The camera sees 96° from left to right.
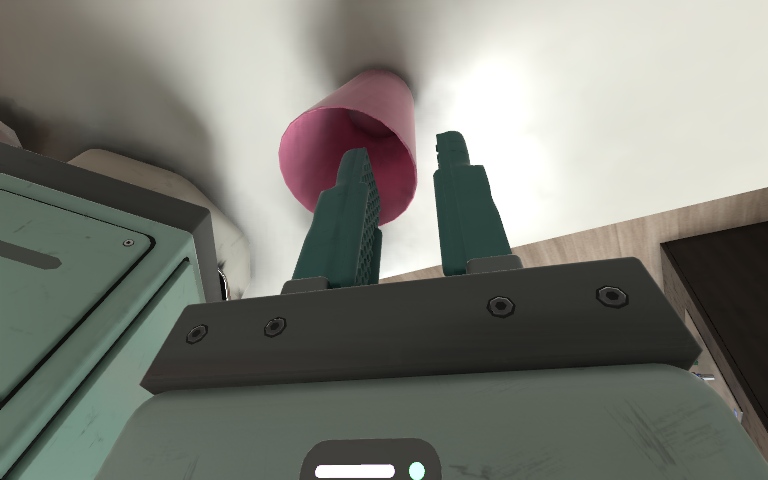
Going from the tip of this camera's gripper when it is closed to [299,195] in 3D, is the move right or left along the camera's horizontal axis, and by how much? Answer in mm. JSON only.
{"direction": "left", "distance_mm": 53}

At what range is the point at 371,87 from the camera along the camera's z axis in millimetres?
166

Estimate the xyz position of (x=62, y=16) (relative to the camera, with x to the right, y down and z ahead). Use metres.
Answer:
(-0.200, -0.139, 0.214)

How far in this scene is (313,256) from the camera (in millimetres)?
97

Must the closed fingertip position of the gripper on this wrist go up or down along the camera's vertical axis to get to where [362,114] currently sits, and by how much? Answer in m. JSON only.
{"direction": "up", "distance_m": 0.050}

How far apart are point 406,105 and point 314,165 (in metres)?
0.06

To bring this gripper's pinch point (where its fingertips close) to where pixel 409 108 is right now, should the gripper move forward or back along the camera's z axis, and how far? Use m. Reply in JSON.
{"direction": "forward", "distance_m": 0.031}

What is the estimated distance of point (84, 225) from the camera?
19.2 centimetres

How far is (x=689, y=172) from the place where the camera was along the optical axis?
0.689ft

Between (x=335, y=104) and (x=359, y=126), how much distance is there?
0.09 metres

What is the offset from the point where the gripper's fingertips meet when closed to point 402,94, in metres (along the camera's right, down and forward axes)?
(0.000, -0.047, 0.033)

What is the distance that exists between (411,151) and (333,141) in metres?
0.07

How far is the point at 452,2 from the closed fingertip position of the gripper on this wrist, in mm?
95

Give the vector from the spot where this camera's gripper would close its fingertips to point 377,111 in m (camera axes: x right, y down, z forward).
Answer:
(-0.012, -0.022, -0.007)

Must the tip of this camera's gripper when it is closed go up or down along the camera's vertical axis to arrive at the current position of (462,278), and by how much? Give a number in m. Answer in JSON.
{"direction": "down", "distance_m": 0.038}

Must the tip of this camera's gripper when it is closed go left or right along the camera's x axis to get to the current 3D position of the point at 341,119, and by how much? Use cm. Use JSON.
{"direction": "left", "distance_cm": 3.6}

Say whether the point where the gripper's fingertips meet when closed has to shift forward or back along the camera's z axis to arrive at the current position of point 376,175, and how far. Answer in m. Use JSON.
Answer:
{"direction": "forward", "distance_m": 0.056}

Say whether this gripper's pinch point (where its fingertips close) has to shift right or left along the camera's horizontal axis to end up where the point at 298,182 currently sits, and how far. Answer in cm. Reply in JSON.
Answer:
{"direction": "left", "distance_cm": 5.4}

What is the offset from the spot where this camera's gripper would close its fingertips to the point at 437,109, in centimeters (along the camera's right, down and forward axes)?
(2.3, -5.0, 6.2)

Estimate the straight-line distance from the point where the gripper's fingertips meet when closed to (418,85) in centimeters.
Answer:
8.2
